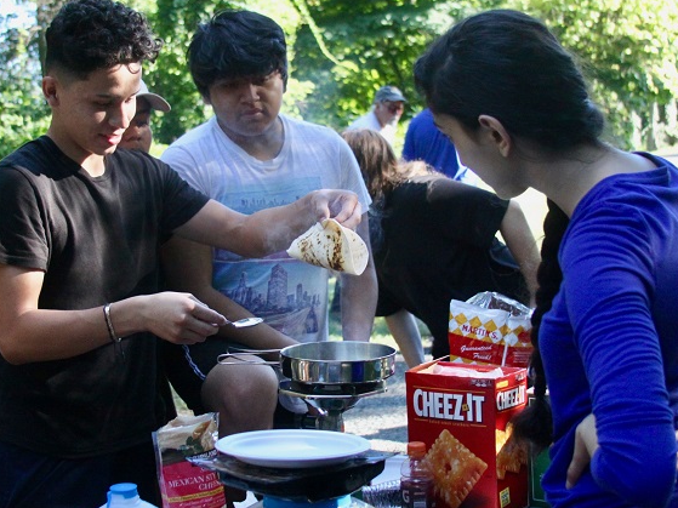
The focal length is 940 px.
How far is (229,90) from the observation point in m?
3.00

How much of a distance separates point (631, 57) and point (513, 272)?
20081 millimetres

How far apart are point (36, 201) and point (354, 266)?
32.0 inches

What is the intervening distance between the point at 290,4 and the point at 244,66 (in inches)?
488

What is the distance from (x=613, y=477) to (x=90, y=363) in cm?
156

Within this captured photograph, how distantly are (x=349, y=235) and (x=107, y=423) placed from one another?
0.81m

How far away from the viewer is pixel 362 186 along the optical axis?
326 cm

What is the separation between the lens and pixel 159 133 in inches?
587

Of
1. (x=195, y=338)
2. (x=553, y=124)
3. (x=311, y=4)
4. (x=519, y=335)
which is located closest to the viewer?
(x=553, y=124)

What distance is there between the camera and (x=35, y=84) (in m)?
14.0

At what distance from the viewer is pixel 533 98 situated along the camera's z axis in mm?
1568

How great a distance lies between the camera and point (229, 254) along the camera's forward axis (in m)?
3.00

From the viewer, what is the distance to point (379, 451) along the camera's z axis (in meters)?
1.89

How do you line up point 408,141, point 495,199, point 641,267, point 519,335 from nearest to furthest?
1. point 641,267
2. point 519,335
3. point 495,199
4. point 408,141

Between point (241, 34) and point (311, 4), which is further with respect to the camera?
point (311, 4)

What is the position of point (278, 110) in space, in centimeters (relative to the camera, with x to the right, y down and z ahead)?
(-20, -48, 316)

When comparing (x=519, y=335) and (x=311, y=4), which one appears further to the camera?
(x=311, y=4)

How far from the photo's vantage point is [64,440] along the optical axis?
7.99 feet

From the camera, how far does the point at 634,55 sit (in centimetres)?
2229

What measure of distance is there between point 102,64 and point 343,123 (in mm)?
15063

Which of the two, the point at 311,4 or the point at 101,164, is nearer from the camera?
the point at 101,164

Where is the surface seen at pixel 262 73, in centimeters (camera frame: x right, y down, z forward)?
(-24, -56, 295)

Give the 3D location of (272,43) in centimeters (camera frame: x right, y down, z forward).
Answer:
(-21, -66, 297)
